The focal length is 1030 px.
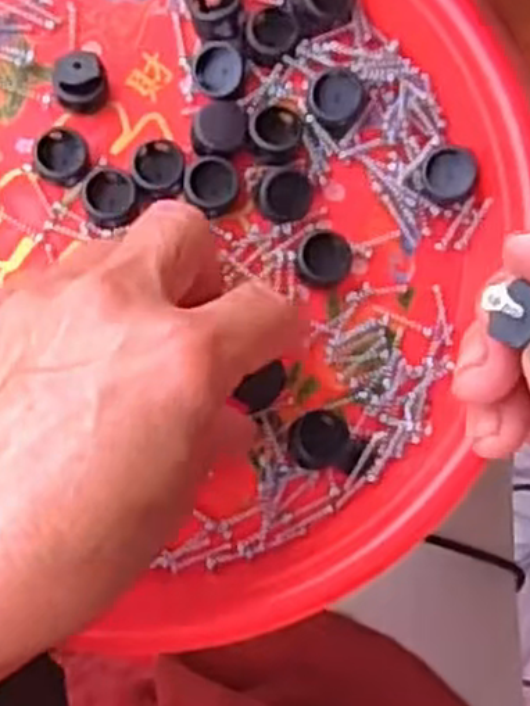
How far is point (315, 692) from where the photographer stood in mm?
510

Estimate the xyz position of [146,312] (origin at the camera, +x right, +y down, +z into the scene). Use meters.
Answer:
(-0.027, -0.009, 0.234)

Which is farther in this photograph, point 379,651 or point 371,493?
point 379,651

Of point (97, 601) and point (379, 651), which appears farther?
point (379, 651)

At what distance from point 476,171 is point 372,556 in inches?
4.80

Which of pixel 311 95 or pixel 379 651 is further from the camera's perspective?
pixel 379 651

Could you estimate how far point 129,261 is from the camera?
248 mm

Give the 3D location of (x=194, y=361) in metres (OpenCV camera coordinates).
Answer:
(-0.016, 0.002, 0.230)

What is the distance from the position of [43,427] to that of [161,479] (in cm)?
2.8

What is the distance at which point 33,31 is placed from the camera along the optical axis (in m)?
0.329

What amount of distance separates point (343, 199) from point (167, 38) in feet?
0.254

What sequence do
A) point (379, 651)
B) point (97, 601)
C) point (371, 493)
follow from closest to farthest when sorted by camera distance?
point (97, 601) < point (371, 493) < point (379, 651)

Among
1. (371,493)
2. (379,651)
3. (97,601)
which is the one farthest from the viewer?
(379,651)

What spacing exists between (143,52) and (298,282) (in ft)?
0.297

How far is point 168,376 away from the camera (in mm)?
227

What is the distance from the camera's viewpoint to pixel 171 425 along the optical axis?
0.227 meters

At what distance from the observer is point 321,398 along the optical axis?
0.321 m

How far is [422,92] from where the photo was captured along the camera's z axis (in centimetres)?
33.3

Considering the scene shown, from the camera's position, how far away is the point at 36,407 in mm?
225

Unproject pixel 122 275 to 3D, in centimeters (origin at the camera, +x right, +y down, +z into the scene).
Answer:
(-3.4, -1.8, 24.4)

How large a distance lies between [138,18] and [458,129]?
0.357ft

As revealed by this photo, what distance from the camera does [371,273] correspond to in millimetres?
329
